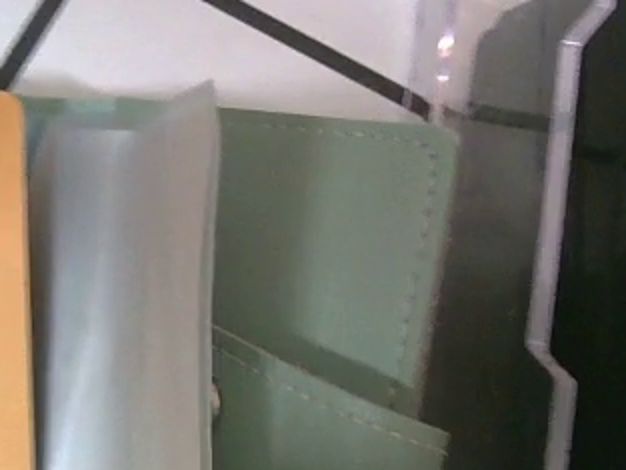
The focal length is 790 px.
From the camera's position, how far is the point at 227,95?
6.00 inches

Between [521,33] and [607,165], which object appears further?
[521,33]

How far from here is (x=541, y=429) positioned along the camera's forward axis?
0.356 feet

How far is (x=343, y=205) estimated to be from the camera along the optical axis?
0.110 meters

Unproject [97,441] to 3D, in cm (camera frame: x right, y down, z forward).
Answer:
(-3.3, 3.1, 12.1)

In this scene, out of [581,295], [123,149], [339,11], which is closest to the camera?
[581,295]

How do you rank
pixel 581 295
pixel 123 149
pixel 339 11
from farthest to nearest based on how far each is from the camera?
pixel 339 11 → pixel 123 149 → pixel 581 295

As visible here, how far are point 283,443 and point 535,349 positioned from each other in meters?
0.038

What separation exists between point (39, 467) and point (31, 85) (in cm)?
6.9

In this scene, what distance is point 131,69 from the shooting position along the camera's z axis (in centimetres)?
15.1

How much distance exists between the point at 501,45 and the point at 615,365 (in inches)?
3.20

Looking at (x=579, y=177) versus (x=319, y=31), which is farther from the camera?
(x=319, y=31)

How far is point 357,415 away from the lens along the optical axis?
9.8cm

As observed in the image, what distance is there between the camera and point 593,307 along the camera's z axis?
108 millimetres

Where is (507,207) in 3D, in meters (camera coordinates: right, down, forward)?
(0.038, -0.005, 0.152)

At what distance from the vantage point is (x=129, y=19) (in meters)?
0.153

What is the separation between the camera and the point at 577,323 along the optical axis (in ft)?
0.358

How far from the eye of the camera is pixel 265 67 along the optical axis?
155 mm

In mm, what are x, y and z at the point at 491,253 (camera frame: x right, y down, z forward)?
(34, 3, 150)

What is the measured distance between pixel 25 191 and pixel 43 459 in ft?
0.135

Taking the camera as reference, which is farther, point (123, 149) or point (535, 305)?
point (123, 149)

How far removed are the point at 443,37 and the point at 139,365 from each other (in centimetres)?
8.9

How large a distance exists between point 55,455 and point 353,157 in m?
0.064
